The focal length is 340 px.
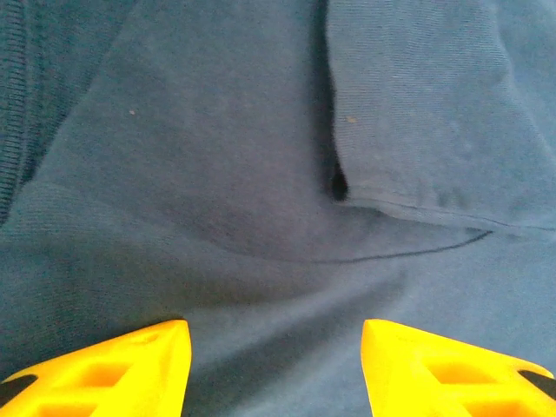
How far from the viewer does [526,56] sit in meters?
0.155

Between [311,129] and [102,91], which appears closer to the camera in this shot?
[102,91]

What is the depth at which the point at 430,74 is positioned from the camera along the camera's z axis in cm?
13.1

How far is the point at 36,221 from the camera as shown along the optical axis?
0.083 meters

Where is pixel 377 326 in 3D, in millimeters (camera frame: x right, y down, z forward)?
(26, 29, 84)

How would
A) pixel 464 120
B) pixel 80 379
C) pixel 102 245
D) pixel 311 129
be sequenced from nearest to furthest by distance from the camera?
pixel 80 379
pixel 102 245
pixel 311 129
pixel 464 120

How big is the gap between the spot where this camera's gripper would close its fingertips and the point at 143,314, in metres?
0.038

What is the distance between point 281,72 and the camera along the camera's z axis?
0.344 ft

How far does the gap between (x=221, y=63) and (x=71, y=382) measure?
0.085 m

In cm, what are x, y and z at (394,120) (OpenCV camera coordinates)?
(4.5, -3.3, 12.7)

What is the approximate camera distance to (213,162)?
10.0 centimetres

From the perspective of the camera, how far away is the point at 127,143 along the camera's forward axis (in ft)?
0.293

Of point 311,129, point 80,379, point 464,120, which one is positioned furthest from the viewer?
point 464,120

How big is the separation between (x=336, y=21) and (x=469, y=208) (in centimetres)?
10.0

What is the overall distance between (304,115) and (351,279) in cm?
6.3

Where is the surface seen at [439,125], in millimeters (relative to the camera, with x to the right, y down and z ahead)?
(67, -34, 137)

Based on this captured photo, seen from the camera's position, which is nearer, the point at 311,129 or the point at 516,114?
the point at 311,129

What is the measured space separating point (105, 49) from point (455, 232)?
0.149 m

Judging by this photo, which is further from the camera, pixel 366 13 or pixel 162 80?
pixel 366 13

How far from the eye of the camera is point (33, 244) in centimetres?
8.3

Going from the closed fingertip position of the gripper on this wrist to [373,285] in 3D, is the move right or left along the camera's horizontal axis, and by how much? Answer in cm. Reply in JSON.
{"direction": "right", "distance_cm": 3.9}

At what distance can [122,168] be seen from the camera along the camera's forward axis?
9.0 cm

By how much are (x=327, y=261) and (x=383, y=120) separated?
0.181ft

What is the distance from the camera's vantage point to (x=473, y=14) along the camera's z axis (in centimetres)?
13.6

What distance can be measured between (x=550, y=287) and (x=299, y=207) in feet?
0.574

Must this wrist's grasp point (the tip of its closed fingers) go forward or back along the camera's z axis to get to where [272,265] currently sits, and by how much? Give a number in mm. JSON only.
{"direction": "forward", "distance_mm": 20}

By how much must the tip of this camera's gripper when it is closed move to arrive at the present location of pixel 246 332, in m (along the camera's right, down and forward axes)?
(-0.010, 0.005, 0.020)
